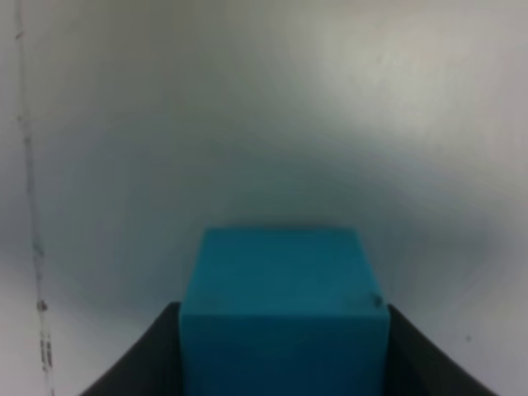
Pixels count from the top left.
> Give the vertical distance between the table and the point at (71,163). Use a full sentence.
Relative to the table, the height of the point at (71,163) is 0.0 cm.
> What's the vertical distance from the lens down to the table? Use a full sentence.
The camera is 12.3 cm above the table.
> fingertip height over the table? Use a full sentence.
The fingertips are 2.0 cm off the table.
